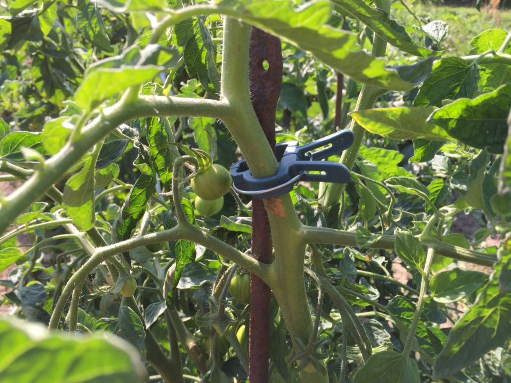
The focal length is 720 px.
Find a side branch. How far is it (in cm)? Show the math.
Location: (388, 245)
Opposite edges: (303, 232), (496, 258)
Apparent size = sqrt((496 - 303)**2 + (258 - 232)**2) = 195 px
Actual size ~ 12.4 cm
Distance = focal length * actual size / apparent size = 720 * 12.4 / 195 = 45.8 cm
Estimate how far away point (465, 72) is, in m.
0.484
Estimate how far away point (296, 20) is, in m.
0.339
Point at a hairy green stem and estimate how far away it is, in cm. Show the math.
Location: (419, 302)
Opposite edges: (405, 357), (432, 249)
Apparent size = sqrt((432 - 405)**2 + (357 - 249)**2) = 111 px
Actual size ~ 6.9 cm
Distance = focal length * actual size / apparent size = 720 * 6.9 / 111 = 44.8 cm
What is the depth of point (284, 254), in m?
0.479
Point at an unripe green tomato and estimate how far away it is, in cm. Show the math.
Location: (212, 183)
Opposite edges: (193, 191), (229, 174)
Apparent size = sqrt((229 - 193)**2 + (191 - 174)**2) = 40 px
Actual size ~ 2.7 cm
Distance = focal length * actual size / apparent size = 720 * 2.7 / 40 = 48.6 cm
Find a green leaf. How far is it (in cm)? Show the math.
Location: (123, 72)
Opposite edges: (75, 95), (174, 50)
Apparent size = sqrt((174 - 75)**2 + (95 - 50)**2) = 109 px
Actual size ~ 5.1 cm
Distance = focal length * actual size / apparent size = 720 * 5.1 / 109 = 33.7 cm
